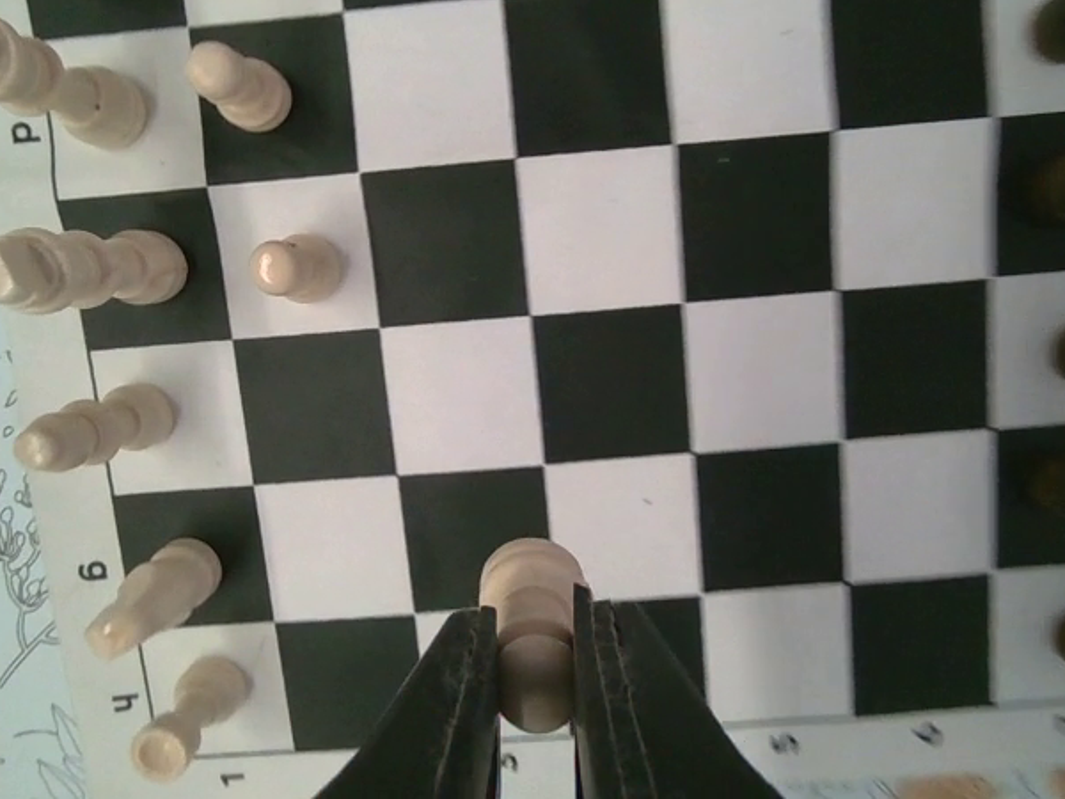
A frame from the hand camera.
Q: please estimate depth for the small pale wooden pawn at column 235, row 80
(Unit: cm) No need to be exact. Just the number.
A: 16
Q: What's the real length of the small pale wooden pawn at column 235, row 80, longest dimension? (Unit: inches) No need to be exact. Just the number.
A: 1
